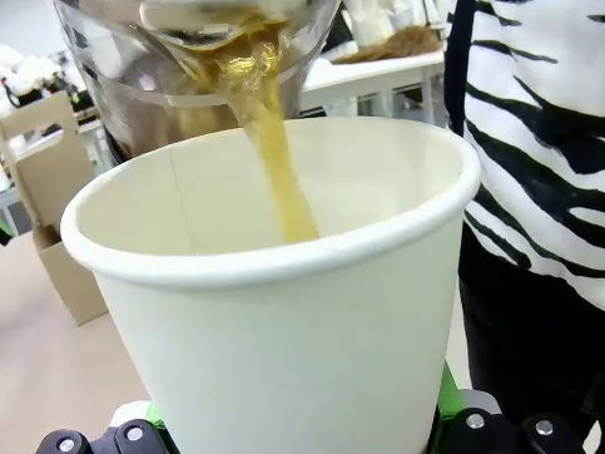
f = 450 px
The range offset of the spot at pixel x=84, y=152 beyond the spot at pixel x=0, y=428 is 162mm.
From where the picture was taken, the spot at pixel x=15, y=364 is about 379mm away.
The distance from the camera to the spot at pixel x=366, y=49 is 1870mm.
